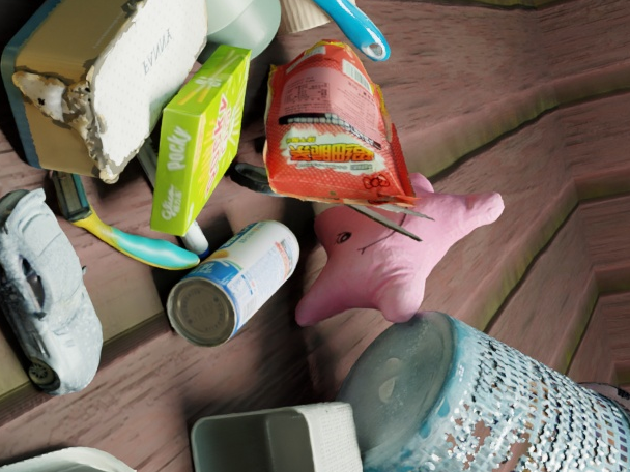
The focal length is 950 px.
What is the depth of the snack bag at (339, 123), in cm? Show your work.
Edges: (339, 41), (339, 203)
True size parallel to the image plane ≈ 14.0 cm
Size in pixels = 203 - 41 = 162 px
Distance = focal length · true size / size in pixels = 950 · 14.0 / 162 = 82.1 cm
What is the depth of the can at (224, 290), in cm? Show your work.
Edges: (177, 334), (293, 234)
True size parallel to the image plane ≈ 11.4 cm
Size in pixels = √((293 - 177)² + (334 - 234)²) = 153 px
Distance = focal length · true size / size in pixels = 950 · 11.4 / 153 = 70.8 cm
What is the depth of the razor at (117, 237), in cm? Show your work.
Edges: (49, 171), (194, 267)
True size parallel to the image plane ≈ 11.2 cm
Size in pixels = √((194 - 49)² + (267 - 171)²) = 174 px
Distance = focal length · true size / size in pixels = 950 · 11.2 / 174 = 61.1 cm
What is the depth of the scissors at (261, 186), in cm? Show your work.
Edges: (256, 166), (417, 241)
True size parallel to the image plane ≈ 14.7 cm
Size in pixels = √((417 - 256)² + (241 - 166)²) = 178 px
Distance = focal length · true size / size in pixels = 950 · 14.7 / 178 = 78.5 cm
